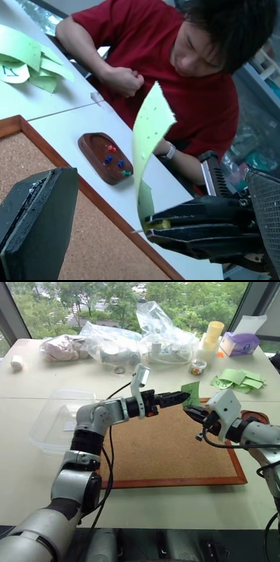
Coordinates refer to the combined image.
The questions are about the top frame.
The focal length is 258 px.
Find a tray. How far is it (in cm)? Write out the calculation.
Pixel: (95, 144)
Opposite edges: (88, 133), (123, 180)
Size in the image = √((123 − 88)² + (180 − 133)²) = 59 px
Physical size ≈ 9.2 cm
Depth = focal length × physical size ÷ size in the image = 258 × 9.2 ÷ 59 = 40.2 cm
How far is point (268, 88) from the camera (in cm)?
134.6
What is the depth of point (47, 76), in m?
0.43
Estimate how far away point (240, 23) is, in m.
0.53
